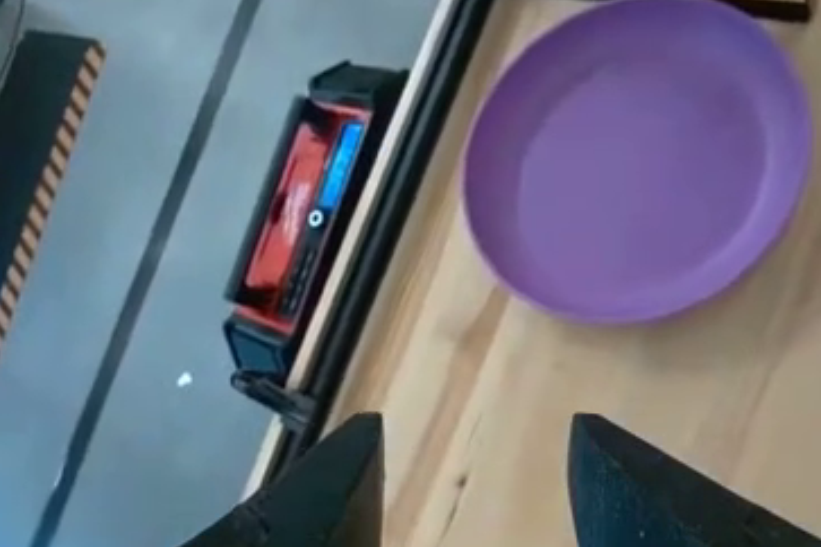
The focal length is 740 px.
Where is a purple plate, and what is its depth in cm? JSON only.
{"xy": [641, 152], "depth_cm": 43.4}
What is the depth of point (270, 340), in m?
1.13
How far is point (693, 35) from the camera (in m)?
0.42
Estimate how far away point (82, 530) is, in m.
1.90
